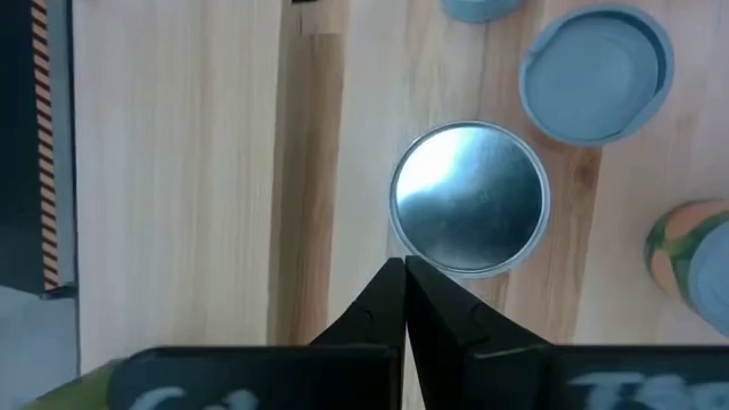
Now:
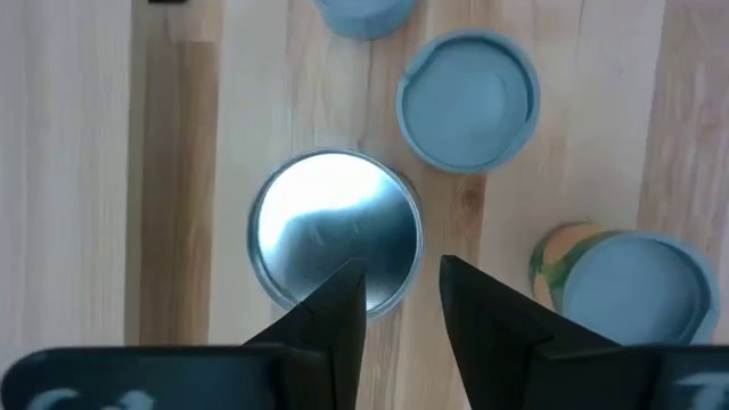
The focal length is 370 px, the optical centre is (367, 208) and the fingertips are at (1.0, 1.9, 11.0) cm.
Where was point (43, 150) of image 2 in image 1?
[210, 136]
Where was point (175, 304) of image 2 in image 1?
[302, 263]
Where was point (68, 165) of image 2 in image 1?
[228, 147]
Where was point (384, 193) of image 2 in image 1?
[512, 162]
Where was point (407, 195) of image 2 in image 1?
[535, 163]
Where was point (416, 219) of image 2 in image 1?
[543, 186]
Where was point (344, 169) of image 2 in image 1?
[476, 140]
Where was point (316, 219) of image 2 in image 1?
[447, 186]
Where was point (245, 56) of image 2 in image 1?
[367, 44]
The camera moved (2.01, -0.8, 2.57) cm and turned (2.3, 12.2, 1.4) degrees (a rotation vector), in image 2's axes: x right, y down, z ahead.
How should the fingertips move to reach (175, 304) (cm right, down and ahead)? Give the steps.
Same point in image 1: (302, 263)
Lens distortion: small
With the camera's turn undone = (302, 263) rotated by (-2.3, -12.2, -1.4) degrees = (217, 285)
Shift in x = 217 - 175 = 42 px
Pixels from centre = 217 - 367 = -150 px
Depth = (focal length * move right - pixels from centre * move ahead) / shift = (370 * 2.01 - (-150) * 2.57) / 42 = (743.7 - (-385.5)) / 42 = 1129.2 / 42 = 26.9 cm
Right of the camera = (x - centre x) * depth / focal length = (175 - 367) * 26.9 / 370 = -14.0 cm
Down from the camera = (y - centre y) * depth / focal length = (304 - 208) * 26.9 / 370 = 7.0 cm
From the fingertips = (right, down, depth) - fingertips = (-14.0, 7.0, 26.9) - (1.0, 1.9, 11.0) = (-15.0, 5.1, 15.9) cm
Would closing now pinch that exact spot? no
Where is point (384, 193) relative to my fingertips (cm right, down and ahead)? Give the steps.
Same point in image 1: (512, 162)
Lens distortion: small
With the camera's turn undone = (512, 162) rotated by (-2.3, -12.2, -1.4) degrees = (426, 177)
Shift in x = 426 - 384 = 42 px
Pixels from centre = 426 - 367 = 59 px
Depth = (focal length * move right - pixels from centre * move ahead) / shift = (370 * 2.01 - 59 * 2.57) / 42 = (743.7 - 151.63) / 42 = 592.07 / 42 = 14.1 cm
Right of the camera = (x - centre x) * depth / focal length = (384 - 367) * 14.1 / 370 = 0.6 cm
Down from the camera = (y - centre y) * depth / focal length = (193 - 208) * 14.1 / 370 = -0.6 cm
From the fingertips = (right, down, depth) - fingertips = (0.6, -0.6, 14.1) - (1.0, 1.9, 11.0) = (-0.4, -2.5, 3.1) cm
Would closing now pinch that exact spot? no
